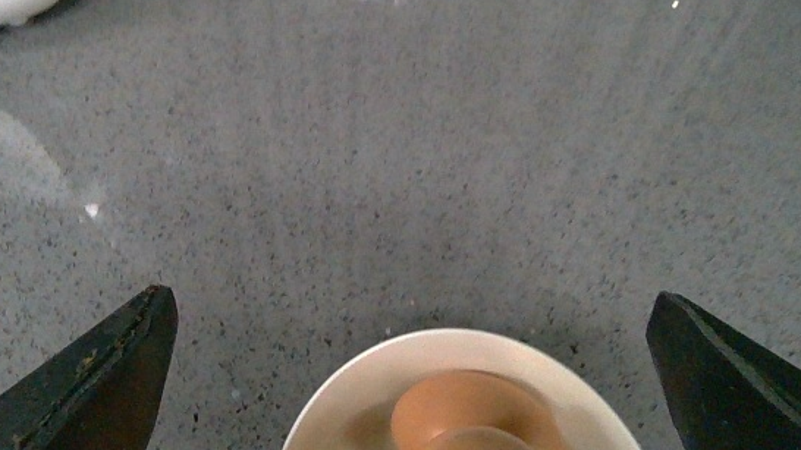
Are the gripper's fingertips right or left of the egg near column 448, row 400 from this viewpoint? left
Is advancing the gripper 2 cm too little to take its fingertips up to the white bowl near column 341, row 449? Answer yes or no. yes
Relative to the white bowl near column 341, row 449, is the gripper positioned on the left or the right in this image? right
